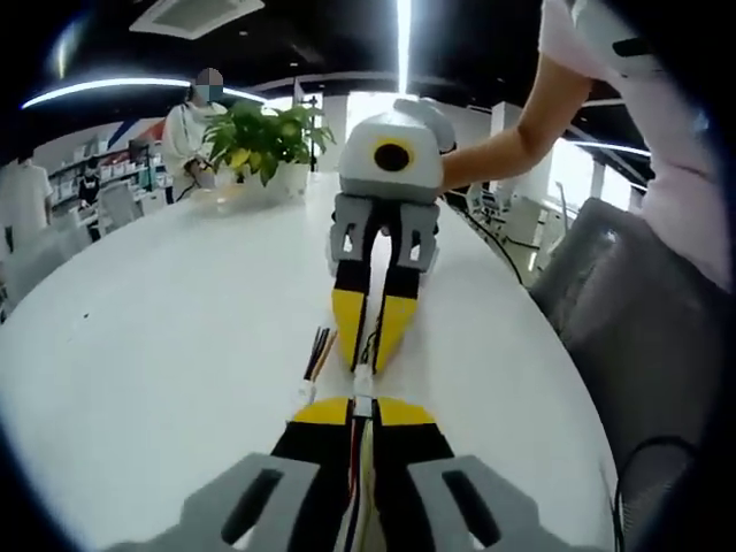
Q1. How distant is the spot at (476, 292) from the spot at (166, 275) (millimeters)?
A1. 430 mm

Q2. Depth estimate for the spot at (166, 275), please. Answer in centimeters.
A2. 26.7 cm

